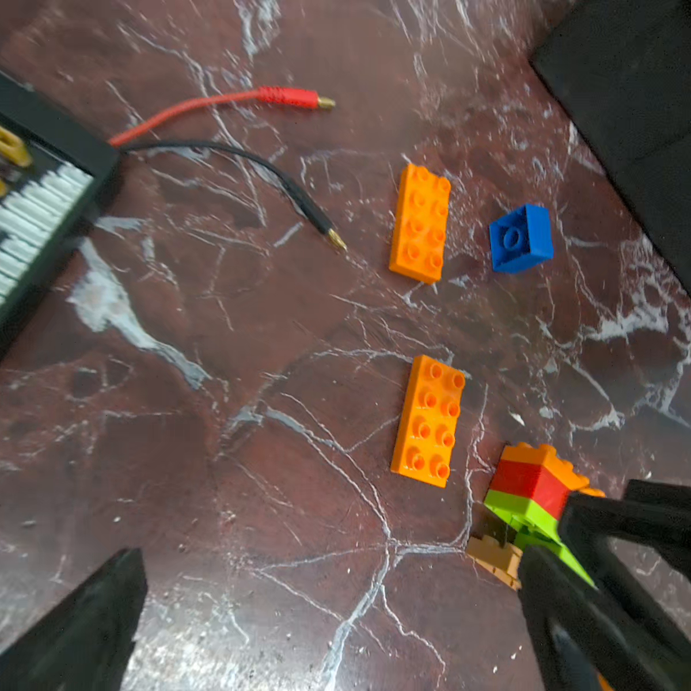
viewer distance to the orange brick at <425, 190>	0.239 m
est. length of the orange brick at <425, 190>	0.064 m
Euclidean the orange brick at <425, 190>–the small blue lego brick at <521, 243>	0.071 m
